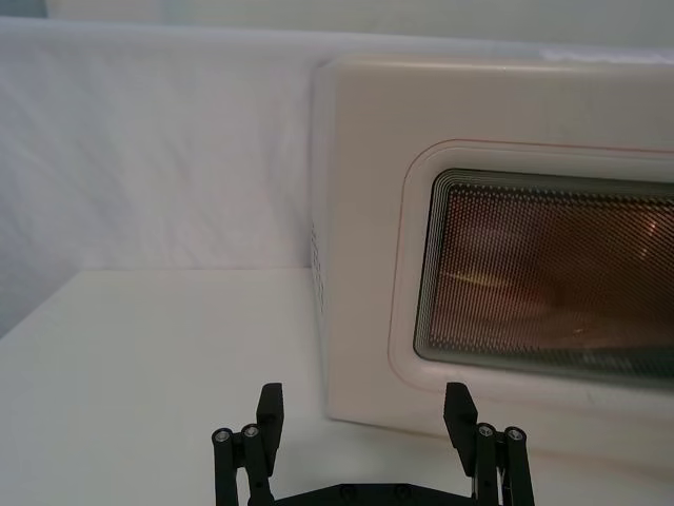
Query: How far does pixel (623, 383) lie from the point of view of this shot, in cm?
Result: 29.5
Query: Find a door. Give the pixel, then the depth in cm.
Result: (527, 274), 27.3 centimetres
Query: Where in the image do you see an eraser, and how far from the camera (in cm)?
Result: Not in this picture.
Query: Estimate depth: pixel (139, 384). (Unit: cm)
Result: 37.1
